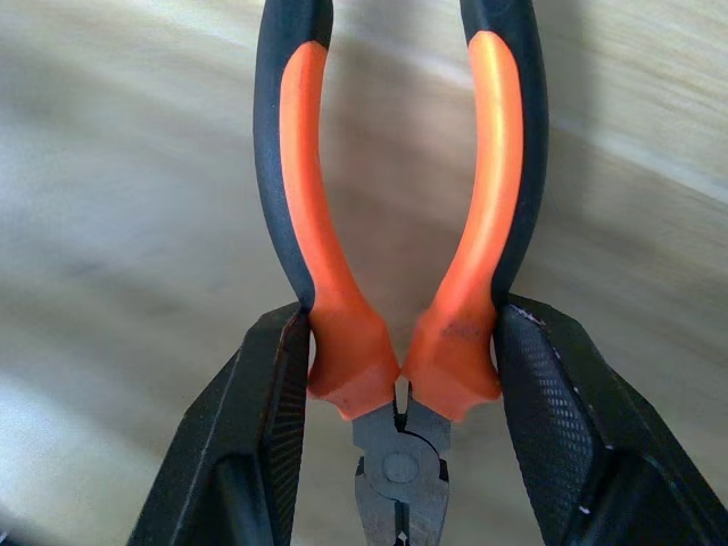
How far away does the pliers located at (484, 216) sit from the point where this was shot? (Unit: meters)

Depth: 0.084 m.

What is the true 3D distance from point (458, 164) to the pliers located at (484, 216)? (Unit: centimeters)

About 2.1 cm, straight-line.

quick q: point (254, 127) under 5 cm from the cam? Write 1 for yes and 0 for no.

0

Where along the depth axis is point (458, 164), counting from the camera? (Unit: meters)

Its depth is about 0.100 m.

